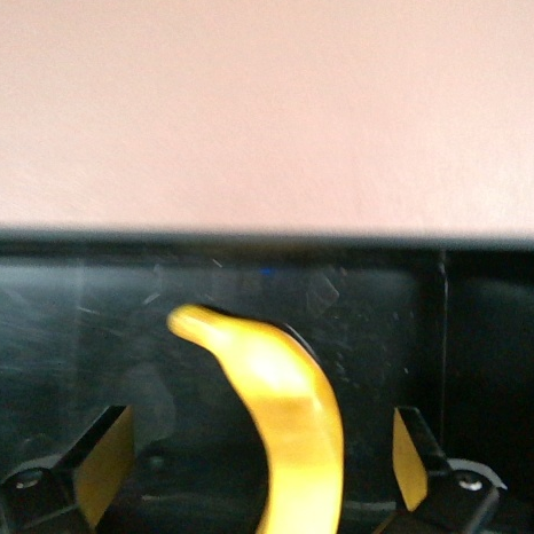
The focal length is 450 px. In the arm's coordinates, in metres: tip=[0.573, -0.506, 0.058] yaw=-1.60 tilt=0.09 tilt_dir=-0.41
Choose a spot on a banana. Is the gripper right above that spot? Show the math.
Banana: pixel (281, 415)
Where the gripper would land: (265, 404)
Gap right in the picture: about 0.007 m
Gap up in the picture: about -0.004 m
Picture right, in the arm's axes = (cos(yaw), sin(yaw)) = (cos(-1.60), sin(-1.60)) = (-0.029, -1.000)
Picture up, in the arm's axes = (-sin(yaw), cos(yaw)) = (1.000, -0.029)
Move = gap right * picture right + gap up * picture up = 0.007 * (-0.029, -1.000) + (-0.004) * (1.000, -0.029) = (-0.004, -0.007) m
Goal = tip + move = (0.573, -0.506) + (-0.004, -0.007) = (0.569, -0.513) m
Length of the move = sqrt((-0.004)^2 + (-0.007)^2) = 0.008 m
Lined up (within 0.02 m)? 0.008 < 0.02, so yes
